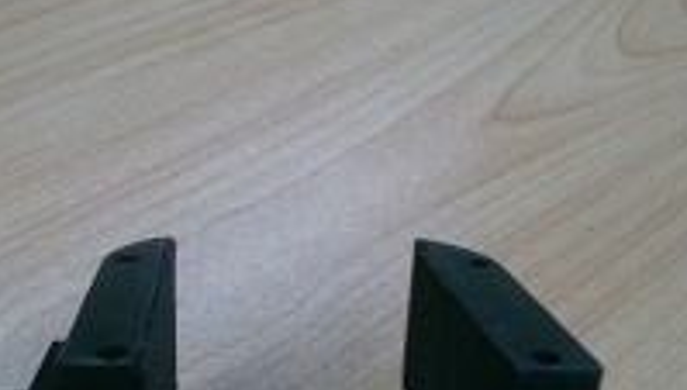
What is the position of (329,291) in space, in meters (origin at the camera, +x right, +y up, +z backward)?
(-0.003, -0.017, -0.132)

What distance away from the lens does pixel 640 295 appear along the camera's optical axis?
0.148 metres

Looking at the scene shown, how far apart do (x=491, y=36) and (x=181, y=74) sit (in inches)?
2.99

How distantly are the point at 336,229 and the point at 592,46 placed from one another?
0.090 meters

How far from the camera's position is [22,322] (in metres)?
0.113

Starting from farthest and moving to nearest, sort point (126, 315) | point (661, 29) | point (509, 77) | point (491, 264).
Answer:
point (661, 29)
point (509, 77)
point (491, 264)
point (126, 315)

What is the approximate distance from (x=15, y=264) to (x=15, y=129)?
0.031m

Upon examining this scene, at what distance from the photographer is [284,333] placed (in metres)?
0.124

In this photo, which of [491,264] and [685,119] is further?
[685,119]

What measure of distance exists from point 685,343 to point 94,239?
10.7 centimetres

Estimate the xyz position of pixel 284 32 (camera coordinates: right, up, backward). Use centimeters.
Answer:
(-1.4, 3.6, -17.2)

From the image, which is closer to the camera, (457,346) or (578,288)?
(457,346)

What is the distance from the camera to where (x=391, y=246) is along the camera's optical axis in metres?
0.142

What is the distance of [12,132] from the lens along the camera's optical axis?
13.6 centimetres

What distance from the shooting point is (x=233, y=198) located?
5.48 inches

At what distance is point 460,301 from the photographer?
85 millimetres

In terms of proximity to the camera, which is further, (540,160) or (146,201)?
(540,160)

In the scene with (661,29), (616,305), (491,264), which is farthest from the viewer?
(661,29)

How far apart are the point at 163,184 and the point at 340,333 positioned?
43 mm

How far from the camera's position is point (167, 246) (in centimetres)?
9.4

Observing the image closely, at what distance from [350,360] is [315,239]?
0.080 feet

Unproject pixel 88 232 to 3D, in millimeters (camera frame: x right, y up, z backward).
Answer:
(-45, -7, -127)

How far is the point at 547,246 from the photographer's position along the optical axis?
0.151m
